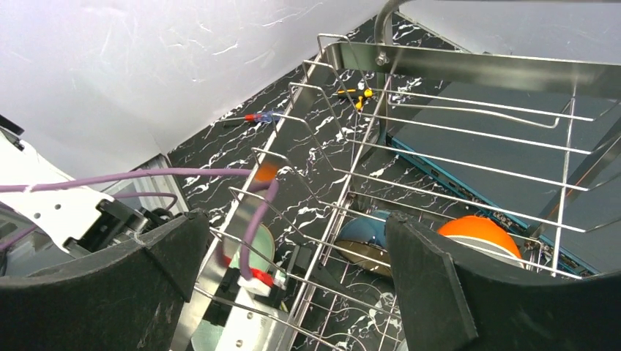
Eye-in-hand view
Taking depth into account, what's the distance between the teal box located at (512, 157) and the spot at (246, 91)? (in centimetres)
59.8
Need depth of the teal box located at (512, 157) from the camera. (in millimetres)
530
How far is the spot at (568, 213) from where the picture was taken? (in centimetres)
46.7
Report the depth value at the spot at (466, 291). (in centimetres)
7.3
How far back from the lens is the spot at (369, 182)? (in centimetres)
61.5
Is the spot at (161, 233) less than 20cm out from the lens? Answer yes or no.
yes
